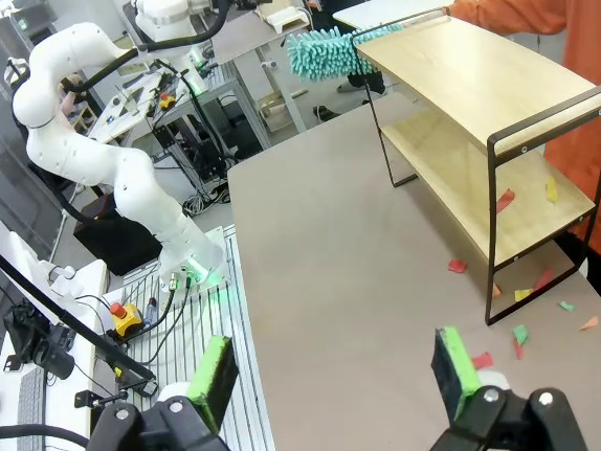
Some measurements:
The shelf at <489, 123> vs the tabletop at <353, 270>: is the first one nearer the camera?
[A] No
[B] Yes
B
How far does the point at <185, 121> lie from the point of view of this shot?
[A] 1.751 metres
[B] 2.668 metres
B
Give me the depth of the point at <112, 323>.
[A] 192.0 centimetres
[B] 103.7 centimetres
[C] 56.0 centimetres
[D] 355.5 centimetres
B
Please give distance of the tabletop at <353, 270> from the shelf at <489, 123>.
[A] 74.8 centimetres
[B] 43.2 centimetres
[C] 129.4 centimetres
B
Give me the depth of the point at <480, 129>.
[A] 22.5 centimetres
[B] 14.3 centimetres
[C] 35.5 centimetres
C
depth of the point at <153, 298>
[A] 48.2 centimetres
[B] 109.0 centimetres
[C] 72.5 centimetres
B
